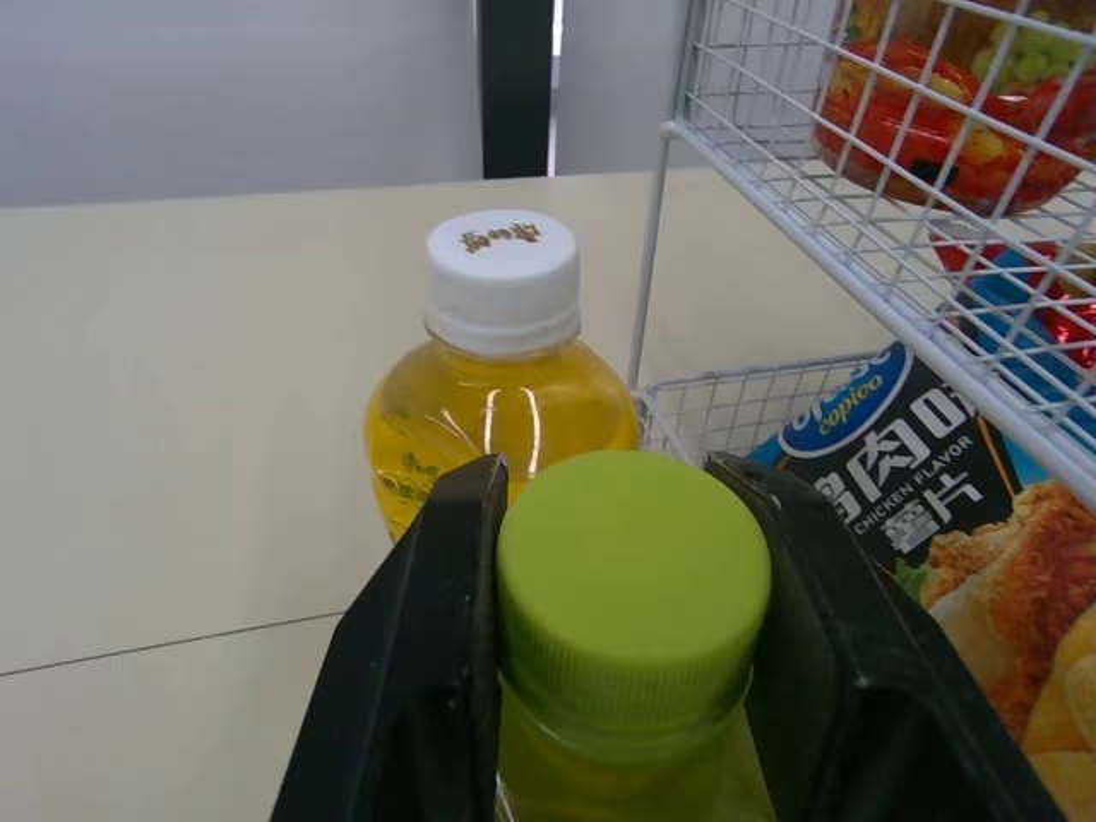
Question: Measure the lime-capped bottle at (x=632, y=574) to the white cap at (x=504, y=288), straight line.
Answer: Straight line: 6.3cm.

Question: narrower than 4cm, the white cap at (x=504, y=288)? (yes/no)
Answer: yes

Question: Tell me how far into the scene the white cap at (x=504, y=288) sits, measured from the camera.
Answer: Roughly 11.7cm from the viewpoint.

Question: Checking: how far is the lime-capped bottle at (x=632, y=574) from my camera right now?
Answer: The depth is 6.9cm.

